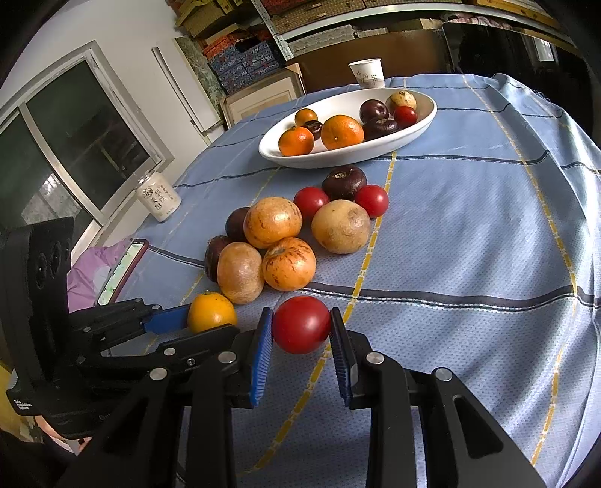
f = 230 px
Question: How far away does pixel (171, 382) sit from the point where this was shot? Roughly is fine. Tell me briefly.
Answer: Roughly 0.06 m from the viewpoint.

Question: How far away does pixel (340, 61) sit from the point where this was shot? Roughly is fine. Tell me briefly.
Answer: Roughly 0.93 m from the viewpoint.

Question: How far away does pixel (319, 434) sit from the point where this was shot? Roughly is fine. Tell me briefly.
Answer: Roughly 0.09 m from the viewpoint.

Question: How far away does pixel (358, 257) sit from the point where this was shot? Roughly is fine. Tell me briefly.
Answer: Roughly 0.16 m from the viewpoint.

Question: How far away does pixel (325, 320) sit from the point where this was shot? Roughly is fine. Tell me briefly.
Answer: Roughly 0.11 m from the viewpoint.

Question: How far away does pixel (229, 267) sit from the point where this was shot? Roughly is fine. Tell me briefly.
Answer: Roughly 0.15 m from the viewpoint.

Question: How far from the camera would you say pixel (405, 115) is? Roughly is fine. Tell me briefly.
Answer: I'd say 0.22 m.

